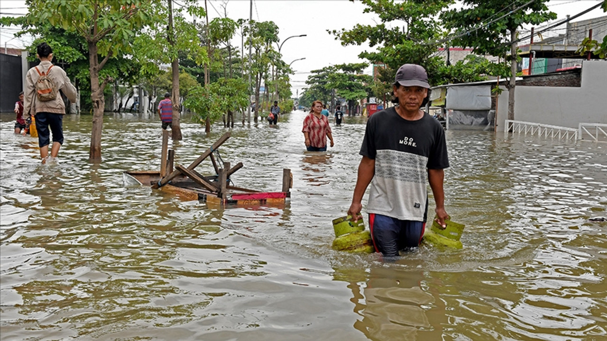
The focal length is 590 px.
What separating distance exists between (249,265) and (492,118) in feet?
106

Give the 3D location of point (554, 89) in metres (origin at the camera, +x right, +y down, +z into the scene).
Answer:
(12.92, -4.19, 30.34)

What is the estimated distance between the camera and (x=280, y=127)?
3403cm

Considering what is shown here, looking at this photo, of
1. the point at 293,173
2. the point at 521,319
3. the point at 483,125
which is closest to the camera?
the point at 521,319

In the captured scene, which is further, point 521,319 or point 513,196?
point 513,196

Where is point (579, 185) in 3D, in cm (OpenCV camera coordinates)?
(472, 26, 1007)

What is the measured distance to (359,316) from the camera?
3.68 m

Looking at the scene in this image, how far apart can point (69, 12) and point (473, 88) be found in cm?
2905

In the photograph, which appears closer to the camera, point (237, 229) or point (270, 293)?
point (270, 293)

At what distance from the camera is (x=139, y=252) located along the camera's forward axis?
199 inches

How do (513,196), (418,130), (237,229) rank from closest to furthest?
(418,130), (237,229), (513,196)

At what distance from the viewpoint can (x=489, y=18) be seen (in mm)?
25469

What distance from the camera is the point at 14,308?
11.9 feet

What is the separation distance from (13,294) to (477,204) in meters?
6.09

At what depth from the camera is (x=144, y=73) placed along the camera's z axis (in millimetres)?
18188

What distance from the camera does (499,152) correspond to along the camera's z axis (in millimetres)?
17031

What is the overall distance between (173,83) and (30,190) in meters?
11.2

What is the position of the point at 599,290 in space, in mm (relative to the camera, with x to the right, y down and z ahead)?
(2153, 874, 4277)

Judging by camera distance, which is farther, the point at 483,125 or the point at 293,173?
the point at 483,125

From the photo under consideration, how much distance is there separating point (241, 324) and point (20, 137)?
16.0 meters

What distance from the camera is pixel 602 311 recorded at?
12.5 feet

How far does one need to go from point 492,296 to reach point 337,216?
3244 millimetres

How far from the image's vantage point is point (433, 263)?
4.92 m
